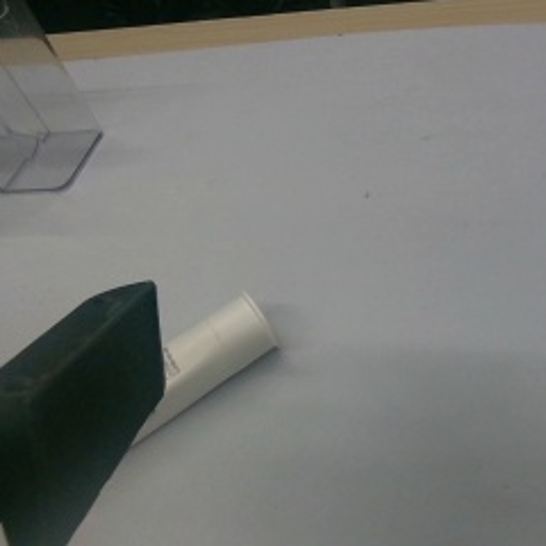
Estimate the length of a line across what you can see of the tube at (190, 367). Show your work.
Real size ~ 2.3 cm
Opposite edges: (171, 340), (207, 392)
Apparent size = sqrt((207 - 171)**2 + (392 - 340)**2) = 63 px
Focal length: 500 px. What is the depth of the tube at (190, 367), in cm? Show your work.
Distance = focal length * real size / apparent size = 500 * 2.3 / 63 = 18.3 cm
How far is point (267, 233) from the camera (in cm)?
24.1
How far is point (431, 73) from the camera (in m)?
0.303
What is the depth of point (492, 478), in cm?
15.8
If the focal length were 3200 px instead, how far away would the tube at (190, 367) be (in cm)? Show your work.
Distance = focal length * real size / apparent size = 3200 * 2.3 / 63 = 116.8 cm
